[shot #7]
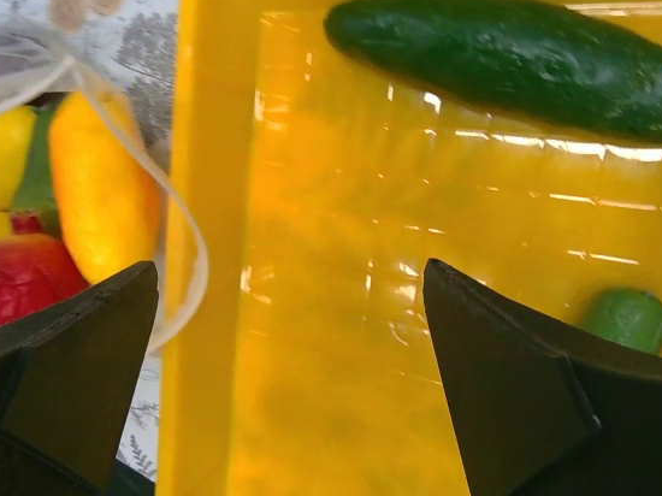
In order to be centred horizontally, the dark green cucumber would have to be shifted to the left.
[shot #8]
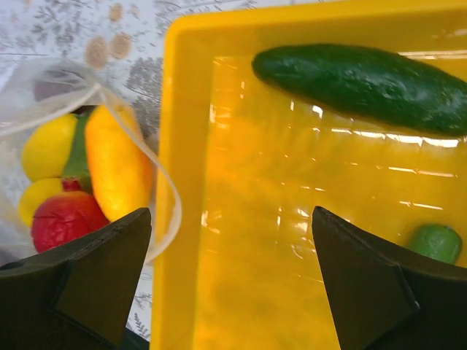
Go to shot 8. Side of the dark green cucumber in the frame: right.
